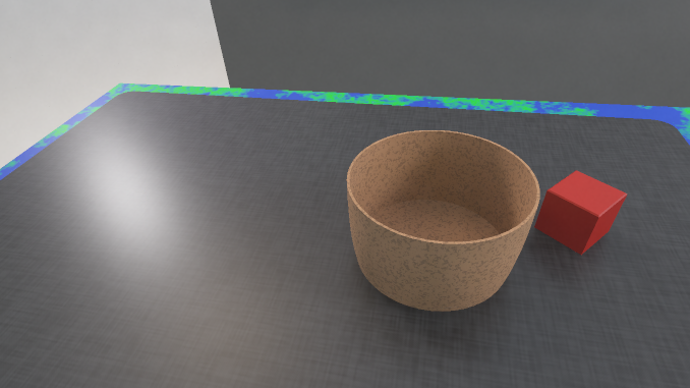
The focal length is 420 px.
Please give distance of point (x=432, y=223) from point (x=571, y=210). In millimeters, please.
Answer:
83
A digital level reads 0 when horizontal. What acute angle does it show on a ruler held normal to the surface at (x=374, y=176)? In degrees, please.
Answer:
2
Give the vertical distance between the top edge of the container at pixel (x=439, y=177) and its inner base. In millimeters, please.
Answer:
54
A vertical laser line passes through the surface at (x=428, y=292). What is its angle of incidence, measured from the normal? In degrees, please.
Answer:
84
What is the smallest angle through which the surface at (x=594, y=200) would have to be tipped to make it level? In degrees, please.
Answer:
0
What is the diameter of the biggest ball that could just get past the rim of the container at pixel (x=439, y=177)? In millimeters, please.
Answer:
100
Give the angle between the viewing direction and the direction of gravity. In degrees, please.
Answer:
51
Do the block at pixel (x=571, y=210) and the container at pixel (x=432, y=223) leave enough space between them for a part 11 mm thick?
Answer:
Yes
